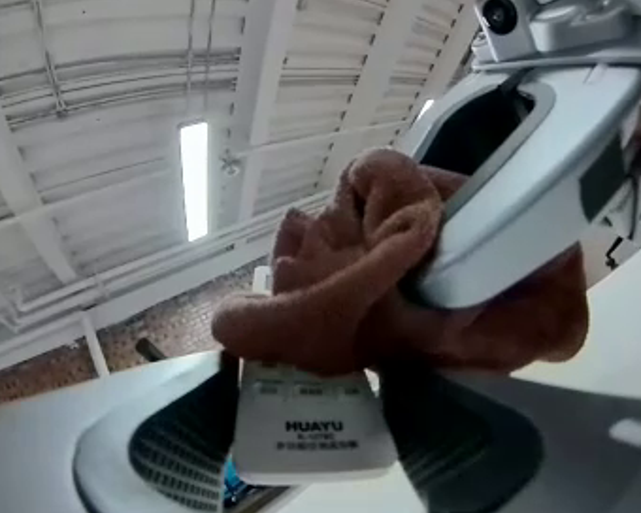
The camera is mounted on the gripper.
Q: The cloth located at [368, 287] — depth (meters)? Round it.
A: Approximately 0.1 m
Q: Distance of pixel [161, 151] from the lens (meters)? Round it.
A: Approximately 2.1 m
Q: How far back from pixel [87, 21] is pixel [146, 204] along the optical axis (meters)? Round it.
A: Approximately 1.4 m
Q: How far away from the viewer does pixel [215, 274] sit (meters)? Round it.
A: Approximately 3.2 m
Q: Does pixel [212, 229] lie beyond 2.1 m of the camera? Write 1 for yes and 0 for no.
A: 1
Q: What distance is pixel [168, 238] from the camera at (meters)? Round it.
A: Approximately 3.0 m
